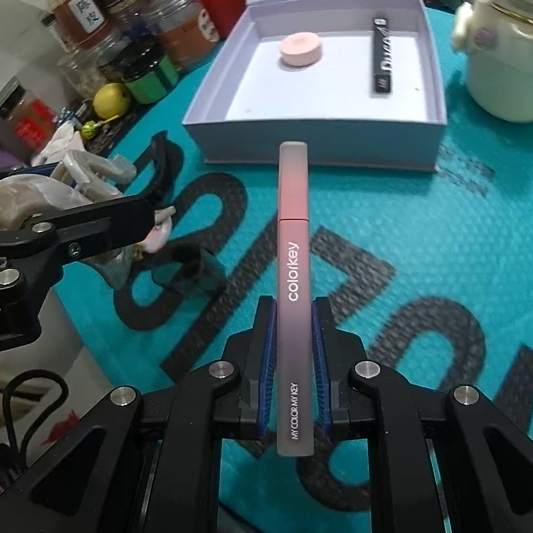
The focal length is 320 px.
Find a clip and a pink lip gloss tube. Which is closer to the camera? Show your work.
Clip: at (32, 192), depth: about 8.2 cm
Pink lip gloss tube: at (293, 261), depth: about 12.3 cm
Compare the depths: 8.2 < 12.3
Closer: clip
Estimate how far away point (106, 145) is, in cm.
39.3
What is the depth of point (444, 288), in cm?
21.4
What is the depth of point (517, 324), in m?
0.19
